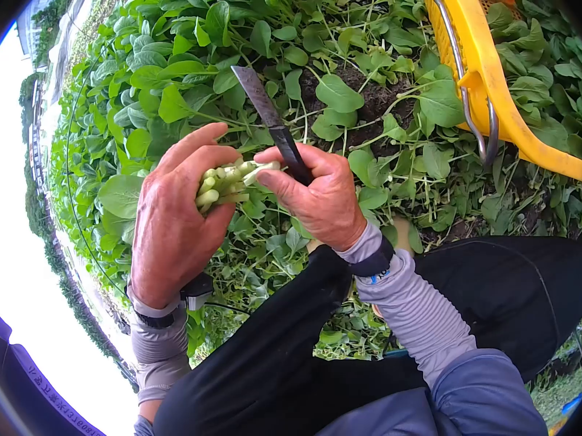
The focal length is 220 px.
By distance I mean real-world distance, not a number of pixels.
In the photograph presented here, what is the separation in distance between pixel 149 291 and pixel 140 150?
28.5cm

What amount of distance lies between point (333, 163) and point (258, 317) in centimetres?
20.2

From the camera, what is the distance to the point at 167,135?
0.326 metres

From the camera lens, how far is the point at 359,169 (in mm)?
355

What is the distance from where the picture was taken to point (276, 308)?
27.5 cm

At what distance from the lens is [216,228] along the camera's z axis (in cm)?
18.6

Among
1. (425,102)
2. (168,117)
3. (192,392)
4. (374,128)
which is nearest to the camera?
(192,392)

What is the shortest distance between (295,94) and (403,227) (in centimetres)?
35.7

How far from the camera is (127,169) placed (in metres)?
0.363

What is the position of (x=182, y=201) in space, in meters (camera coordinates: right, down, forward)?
(-0.079, -0.012, 0.149)

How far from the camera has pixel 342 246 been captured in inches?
9.35

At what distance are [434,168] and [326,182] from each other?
0.847ft

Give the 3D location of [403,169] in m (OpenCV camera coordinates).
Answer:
(0.203, -0.089, 0.362)

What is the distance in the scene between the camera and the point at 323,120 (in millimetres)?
366

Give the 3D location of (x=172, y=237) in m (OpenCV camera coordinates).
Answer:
(-0.089, 0.015, 0.150)

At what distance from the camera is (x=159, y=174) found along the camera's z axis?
0.505ft

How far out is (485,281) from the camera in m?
0.258

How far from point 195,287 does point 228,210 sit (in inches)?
3.71

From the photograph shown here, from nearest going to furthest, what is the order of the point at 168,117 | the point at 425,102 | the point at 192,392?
the point at 192,392 → the point at 425,102 → the point at 168,117

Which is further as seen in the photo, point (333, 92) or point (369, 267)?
point (333, 92)

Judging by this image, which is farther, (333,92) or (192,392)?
(333,92)

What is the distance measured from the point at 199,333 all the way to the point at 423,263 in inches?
27.72
